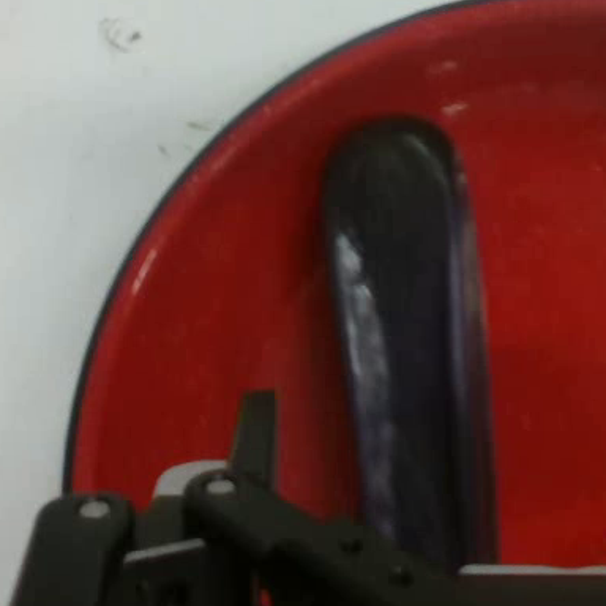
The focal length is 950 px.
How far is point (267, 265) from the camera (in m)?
0.279
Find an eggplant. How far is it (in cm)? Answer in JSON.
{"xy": [401, 343], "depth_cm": 23.4}
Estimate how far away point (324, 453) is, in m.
0.263
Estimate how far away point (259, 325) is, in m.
0.276
